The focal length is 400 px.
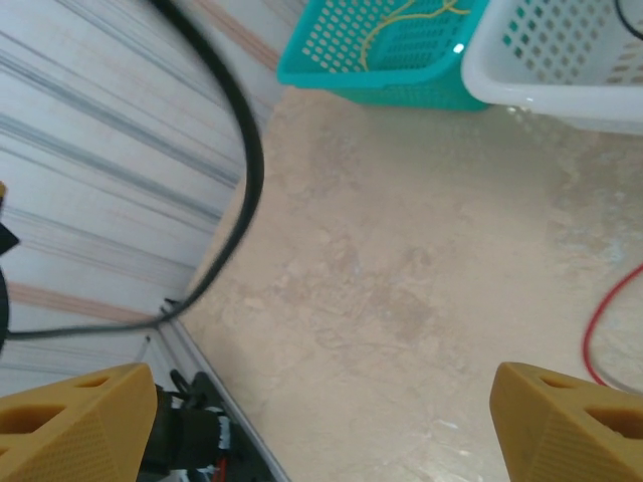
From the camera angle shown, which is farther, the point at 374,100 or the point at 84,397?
the point at 374,100

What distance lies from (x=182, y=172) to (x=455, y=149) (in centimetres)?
47.3

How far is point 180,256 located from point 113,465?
67.4 centimetres

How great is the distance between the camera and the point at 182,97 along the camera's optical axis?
25.36 inches

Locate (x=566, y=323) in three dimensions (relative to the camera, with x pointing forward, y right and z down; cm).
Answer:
(26.6, 16.7, 5.8)

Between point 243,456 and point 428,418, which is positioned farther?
point 243,456

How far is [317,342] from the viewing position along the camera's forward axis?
0.42 meters

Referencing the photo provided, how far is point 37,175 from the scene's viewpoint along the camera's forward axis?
0.56 meters

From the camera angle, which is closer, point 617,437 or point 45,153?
point 617,437

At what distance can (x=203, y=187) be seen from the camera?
0.71m

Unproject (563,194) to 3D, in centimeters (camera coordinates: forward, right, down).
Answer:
(29.5, 18.3, -3.3)

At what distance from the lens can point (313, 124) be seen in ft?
1.87

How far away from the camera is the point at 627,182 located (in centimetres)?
26.8

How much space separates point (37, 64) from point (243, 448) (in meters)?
0.56

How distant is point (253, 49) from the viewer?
0.69 m

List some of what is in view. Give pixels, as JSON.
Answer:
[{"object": "thin red curly wire", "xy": [586, 336]}]

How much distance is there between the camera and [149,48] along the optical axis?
597 mm

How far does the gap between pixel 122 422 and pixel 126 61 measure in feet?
2.09
